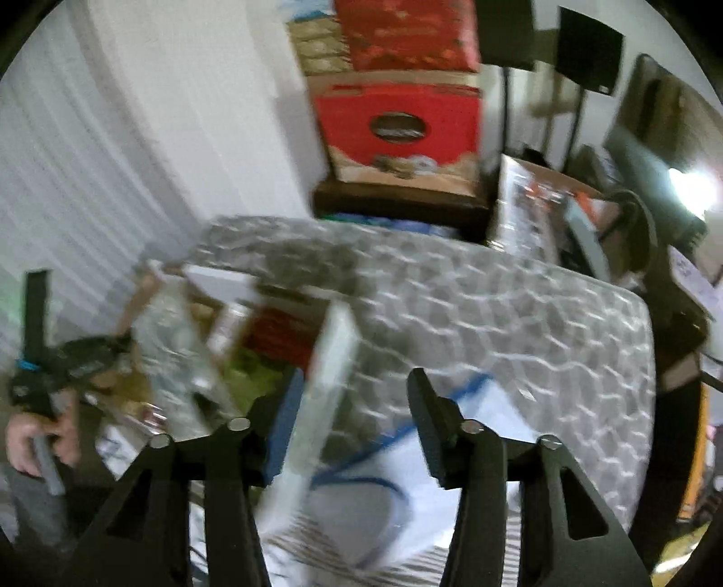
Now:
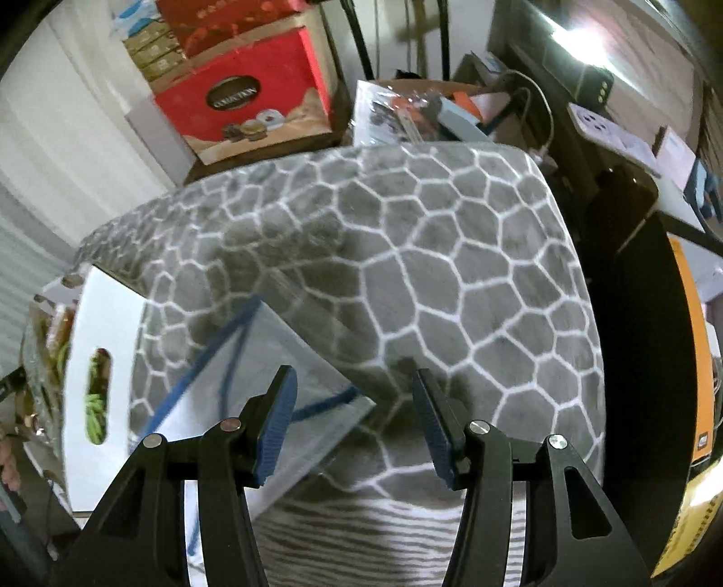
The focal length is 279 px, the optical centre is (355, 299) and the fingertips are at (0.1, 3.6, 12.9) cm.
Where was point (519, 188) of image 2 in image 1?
[636, 333]
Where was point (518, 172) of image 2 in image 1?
[637, 318]
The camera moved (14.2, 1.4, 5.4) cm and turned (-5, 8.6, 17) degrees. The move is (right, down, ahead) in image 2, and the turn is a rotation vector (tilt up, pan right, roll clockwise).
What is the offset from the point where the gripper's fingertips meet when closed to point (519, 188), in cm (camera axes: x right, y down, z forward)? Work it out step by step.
Match in image 1: (636, 333)
Lens distortion: too large to triangulate
Estimated depth ≈ 16.1 cm
Right of the camera ≈ 11.6 cm
Down from the camera ≈ -7.9 cm
Offset = (right, down, depth) - fingertips = (11.6, -7.9, 16.1) - (0.1, 3.6, 12.9) = (11.5, -11.5, 3.2) cm
Between the fingers? no
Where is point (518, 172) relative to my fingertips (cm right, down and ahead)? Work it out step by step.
Match in image 1: (637, 318)
Lens distortion: too large to triangulate
Estimated depth ≈ 16.7 cm
Right of the camera ≈ 12.3 cm
Down from the camera ≈ -9.5 cm
Offset = (right, down, depth) - fingertips = (12.3, -9.5, 16.7) - (0.1, 3.6, 12.9) = (12.2, -13.1, 3.8) cm
Between the fingers? no
